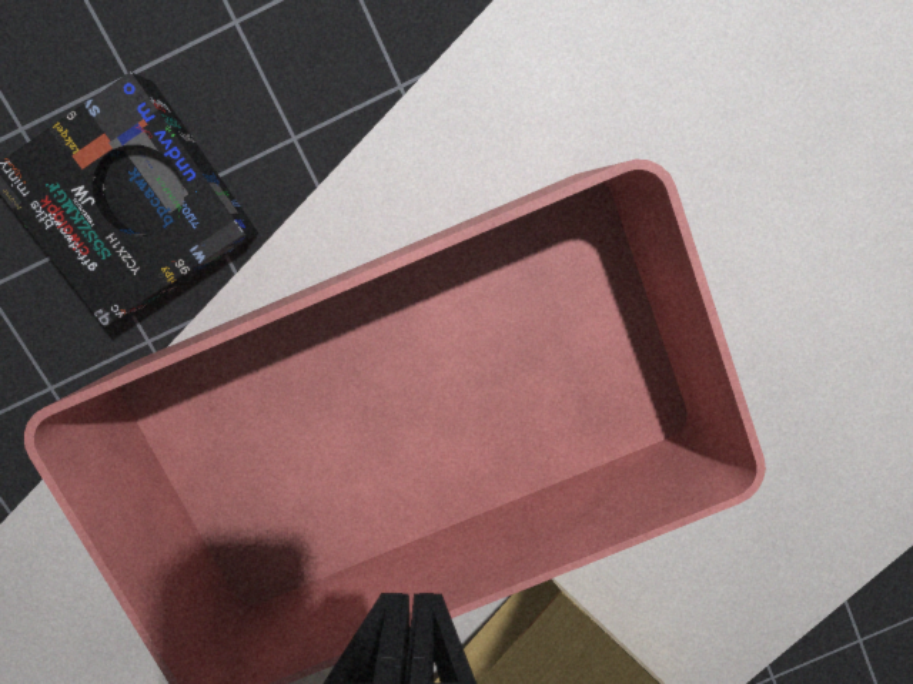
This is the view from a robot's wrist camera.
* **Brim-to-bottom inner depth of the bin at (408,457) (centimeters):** 6
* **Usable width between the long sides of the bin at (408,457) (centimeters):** 12
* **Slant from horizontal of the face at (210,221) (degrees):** 0
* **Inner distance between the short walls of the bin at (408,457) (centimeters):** 22
